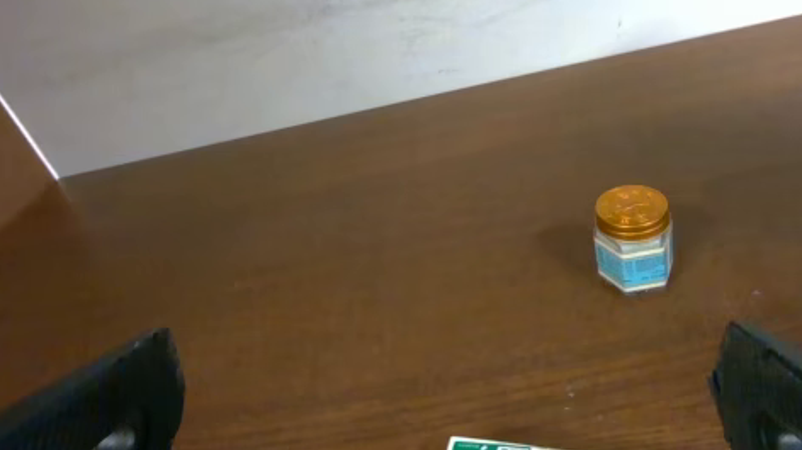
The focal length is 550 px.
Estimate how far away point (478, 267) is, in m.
0.370
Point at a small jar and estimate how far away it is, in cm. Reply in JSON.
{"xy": [634, 252], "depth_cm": 30.0}
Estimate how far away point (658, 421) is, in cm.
25.2
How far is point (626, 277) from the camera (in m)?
0.311
